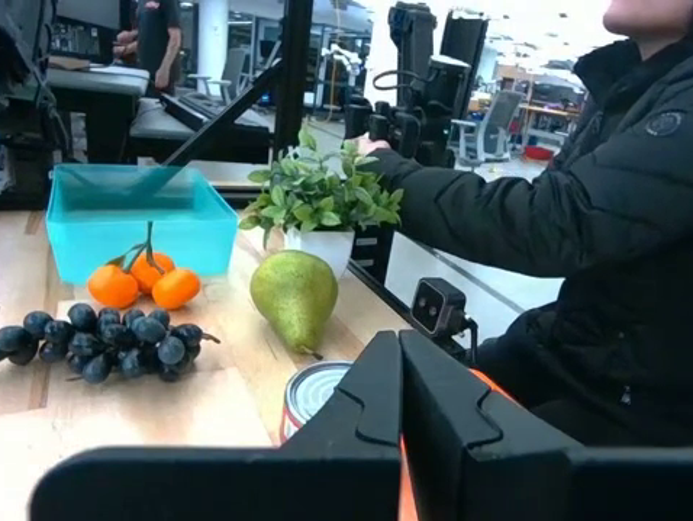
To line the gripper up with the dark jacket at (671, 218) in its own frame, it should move 278 millimeters to the right and 50 millimeters down.
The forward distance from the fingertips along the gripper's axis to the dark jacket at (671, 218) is 320 millimeters.
